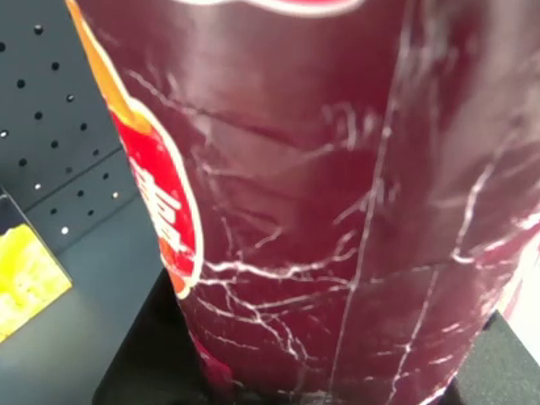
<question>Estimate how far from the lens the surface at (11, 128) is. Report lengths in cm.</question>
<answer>27.5 cm or so.</answer>
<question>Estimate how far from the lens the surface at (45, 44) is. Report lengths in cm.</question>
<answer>27.0 cm or so.</answer>
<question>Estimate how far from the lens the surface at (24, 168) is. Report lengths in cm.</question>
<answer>29.3 cm or so.</answer>
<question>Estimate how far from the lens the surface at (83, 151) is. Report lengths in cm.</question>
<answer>32.5 cm or so.</answer>
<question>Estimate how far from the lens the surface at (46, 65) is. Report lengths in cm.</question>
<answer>27.6 cm or so.</answer>
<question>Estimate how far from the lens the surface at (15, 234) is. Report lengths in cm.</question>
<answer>26.8 cm or so.</answer>
